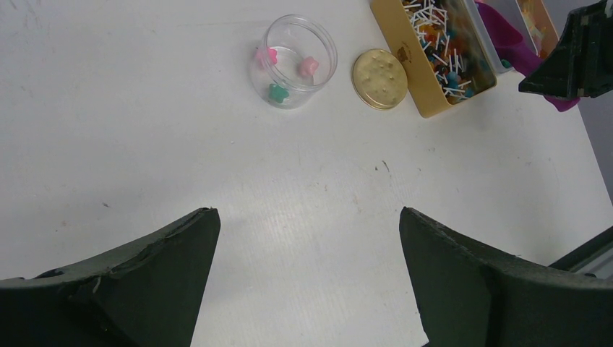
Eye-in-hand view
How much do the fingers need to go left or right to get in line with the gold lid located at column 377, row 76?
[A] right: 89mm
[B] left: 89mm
A
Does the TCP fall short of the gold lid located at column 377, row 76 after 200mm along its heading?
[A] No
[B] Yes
B
